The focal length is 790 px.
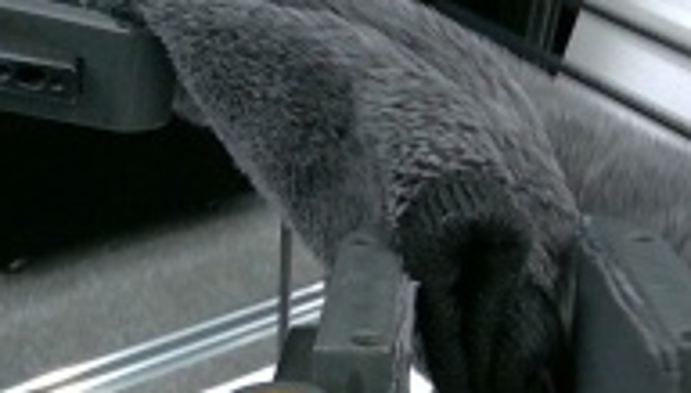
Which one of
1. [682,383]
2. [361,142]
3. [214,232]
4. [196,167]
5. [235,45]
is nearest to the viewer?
[682,383]

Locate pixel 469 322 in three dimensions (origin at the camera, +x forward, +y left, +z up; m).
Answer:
(0.110, -0.018, -0.018)

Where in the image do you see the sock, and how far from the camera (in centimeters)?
(386, 106), 13.4 centimeters

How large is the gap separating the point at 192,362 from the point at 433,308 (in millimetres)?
1350

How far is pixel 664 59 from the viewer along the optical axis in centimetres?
149.8

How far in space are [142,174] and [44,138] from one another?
188 mm

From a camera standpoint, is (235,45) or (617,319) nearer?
(617,319)

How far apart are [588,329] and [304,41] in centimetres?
8.5

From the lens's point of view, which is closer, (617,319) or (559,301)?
(617,319)

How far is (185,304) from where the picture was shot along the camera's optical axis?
1.501m

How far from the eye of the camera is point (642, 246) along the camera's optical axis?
0.094 metres

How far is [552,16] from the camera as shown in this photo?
135.0 cm

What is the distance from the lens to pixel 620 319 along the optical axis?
0.084m

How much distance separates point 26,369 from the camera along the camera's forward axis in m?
1.347

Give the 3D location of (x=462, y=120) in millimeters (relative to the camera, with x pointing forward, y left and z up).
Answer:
(126, -19, 12)

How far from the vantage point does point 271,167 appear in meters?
0.162

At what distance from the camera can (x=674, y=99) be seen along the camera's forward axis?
4.927 feet
